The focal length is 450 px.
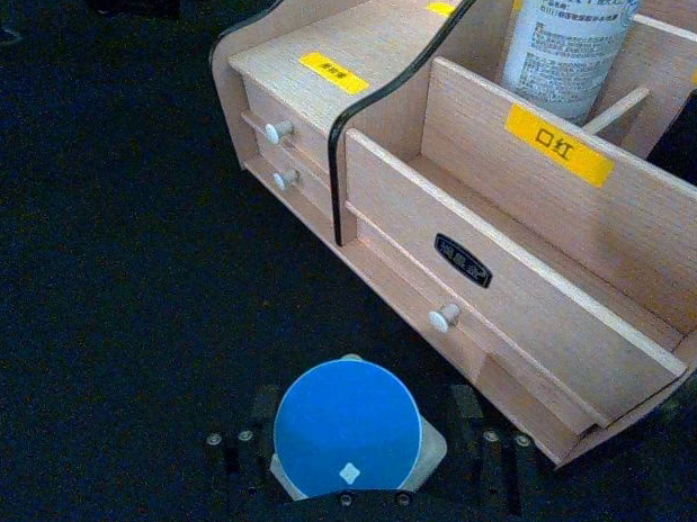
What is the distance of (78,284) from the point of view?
268mm

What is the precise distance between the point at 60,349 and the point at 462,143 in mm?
245

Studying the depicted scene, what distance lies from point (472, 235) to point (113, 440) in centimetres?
19.3

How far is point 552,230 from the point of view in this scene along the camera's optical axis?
0.21 metres

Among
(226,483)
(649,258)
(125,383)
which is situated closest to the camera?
(226,483)

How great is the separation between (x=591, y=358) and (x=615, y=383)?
0.01 m

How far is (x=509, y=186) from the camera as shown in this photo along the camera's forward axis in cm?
22.0

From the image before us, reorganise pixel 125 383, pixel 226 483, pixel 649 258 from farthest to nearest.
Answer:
pixel 125 383 > pixel 649 258 > pixel 226 483

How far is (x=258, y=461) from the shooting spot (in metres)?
0.13

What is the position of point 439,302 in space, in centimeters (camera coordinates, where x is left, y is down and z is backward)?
(-4.8, 2.1, -23.2)

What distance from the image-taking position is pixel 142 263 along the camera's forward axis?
0.906 ft

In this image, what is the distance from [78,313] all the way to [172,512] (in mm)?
129

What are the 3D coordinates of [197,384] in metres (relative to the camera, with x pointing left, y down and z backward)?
(0.078, 0.064, -0.228)

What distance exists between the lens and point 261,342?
24.1cm

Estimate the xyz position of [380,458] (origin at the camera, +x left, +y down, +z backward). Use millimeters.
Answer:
(-11, 69, -153)

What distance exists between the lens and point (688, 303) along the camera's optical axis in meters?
0.18

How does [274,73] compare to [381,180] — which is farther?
[274,73]

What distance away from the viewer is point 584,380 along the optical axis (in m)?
0.17

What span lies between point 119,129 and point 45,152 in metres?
0.06

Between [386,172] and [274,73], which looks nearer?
[386,172]

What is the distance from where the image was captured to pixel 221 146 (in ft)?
1.13

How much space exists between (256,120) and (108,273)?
13.3 cm

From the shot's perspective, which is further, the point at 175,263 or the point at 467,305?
the point at 175,263
